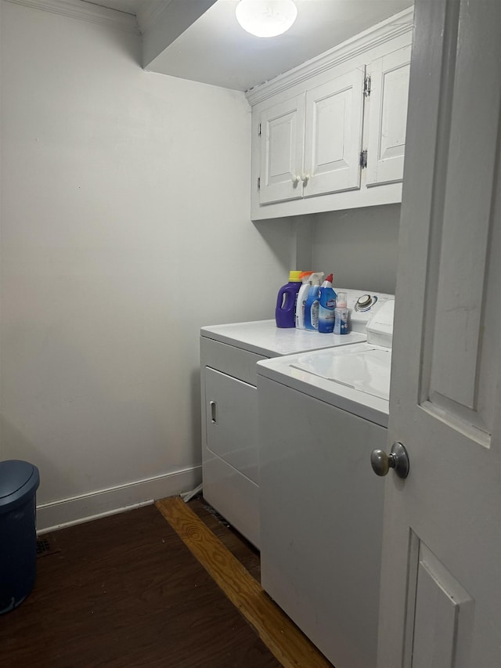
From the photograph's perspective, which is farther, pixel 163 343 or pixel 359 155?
pixel 163 343

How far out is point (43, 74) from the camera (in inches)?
73.9

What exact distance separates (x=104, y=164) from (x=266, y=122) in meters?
0.84

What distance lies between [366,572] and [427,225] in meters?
0.96

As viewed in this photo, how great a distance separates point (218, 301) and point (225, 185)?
61 cm

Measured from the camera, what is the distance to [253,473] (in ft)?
6.22

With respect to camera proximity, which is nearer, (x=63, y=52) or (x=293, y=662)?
(x=293, y=662)

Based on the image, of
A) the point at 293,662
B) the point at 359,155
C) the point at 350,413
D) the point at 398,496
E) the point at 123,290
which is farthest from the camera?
the point at 123,290

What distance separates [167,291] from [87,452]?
0.88 meters

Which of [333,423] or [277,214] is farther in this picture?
[277,214]

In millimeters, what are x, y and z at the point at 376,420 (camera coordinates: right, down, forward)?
(319, 219, 1139)

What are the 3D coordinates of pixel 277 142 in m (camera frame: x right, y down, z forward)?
(0.13, -0.95, 2.21)

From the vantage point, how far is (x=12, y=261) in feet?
6.26

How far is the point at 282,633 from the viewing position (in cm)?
154

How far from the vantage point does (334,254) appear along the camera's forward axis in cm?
247

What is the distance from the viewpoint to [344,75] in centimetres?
179

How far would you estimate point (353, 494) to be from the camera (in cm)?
123

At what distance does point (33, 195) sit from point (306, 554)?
1.77m

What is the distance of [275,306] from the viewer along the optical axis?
2.50m

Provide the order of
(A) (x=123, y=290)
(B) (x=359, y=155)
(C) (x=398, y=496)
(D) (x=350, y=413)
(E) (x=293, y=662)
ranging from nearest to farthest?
(C) (x=398, y=496), (D) (x=350, y=413), (E) (x=293, y=662), (B) (x=359, y=155), (A) (x=123, y=290)

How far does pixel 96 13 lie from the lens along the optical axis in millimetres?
1937

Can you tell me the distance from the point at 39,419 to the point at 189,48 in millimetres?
1736

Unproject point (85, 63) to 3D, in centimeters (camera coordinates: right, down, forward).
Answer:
(-72, -118, 196)
